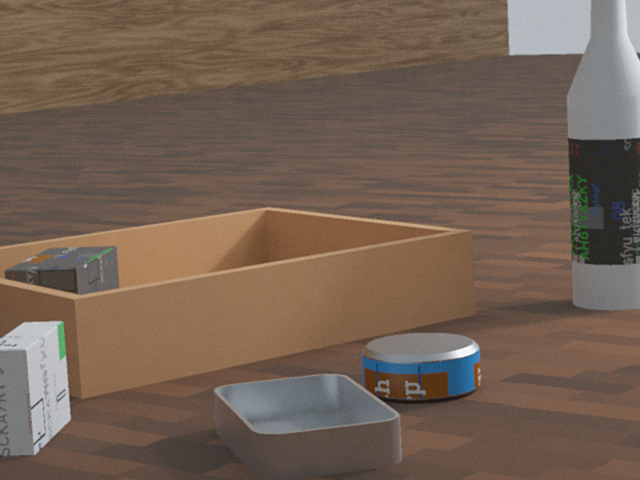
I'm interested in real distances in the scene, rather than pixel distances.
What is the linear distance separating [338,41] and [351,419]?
4617 millimetres

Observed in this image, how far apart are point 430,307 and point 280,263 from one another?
0.168 metres

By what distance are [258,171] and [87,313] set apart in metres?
1.550

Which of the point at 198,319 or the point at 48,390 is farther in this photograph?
the point at 198,319

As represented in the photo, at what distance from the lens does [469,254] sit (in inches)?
59.59

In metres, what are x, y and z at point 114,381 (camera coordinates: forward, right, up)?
(1.298, -0.154, -0.106)

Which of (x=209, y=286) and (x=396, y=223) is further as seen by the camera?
(x=396, y=223)

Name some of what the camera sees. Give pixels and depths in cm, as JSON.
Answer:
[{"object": "can", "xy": [421, 368], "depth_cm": 120.5}, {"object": "box", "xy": [32, 387], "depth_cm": 112.7}]

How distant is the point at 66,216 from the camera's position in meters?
2.363

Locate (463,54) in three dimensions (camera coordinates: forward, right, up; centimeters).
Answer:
(630.3, 52.4, 67.7)

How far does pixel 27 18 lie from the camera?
15.241ft

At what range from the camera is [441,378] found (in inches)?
47.55

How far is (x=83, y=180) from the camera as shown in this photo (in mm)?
2820

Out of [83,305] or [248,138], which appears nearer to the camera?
[83,305]

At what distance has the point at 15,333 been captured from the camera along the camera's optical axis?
1.171 m

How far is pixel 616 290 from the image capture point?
150.9cm

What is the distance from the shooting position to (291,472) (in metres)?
1.042

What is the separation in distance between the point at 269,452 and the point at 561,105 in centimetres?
294.3
